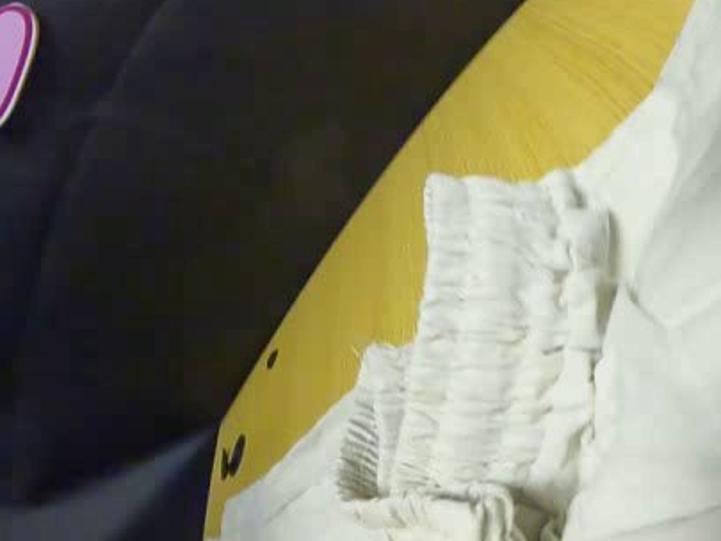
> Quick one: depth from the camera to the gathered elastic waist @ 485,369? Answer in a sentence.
In this image, the depth of the gathered elastic waist @ 485,369 is roughly 17.6 cm.
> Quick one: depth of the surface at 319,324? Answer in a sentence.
In this image, the depth of the surface at 319,324 is roughly 51.5 cm.
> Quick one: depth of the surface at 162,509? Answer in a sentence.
In this image, the depth of the surface at 162,509 is roughly 71.5 cm.
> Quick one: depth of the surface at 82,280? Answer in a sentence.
In this image, the depth of the surface at 82,280 is roughly 52.6 cm.
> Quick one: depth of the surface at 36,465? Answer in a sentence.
In this image, the depth of the surface at 36,465 is roughly 65.3 cm.
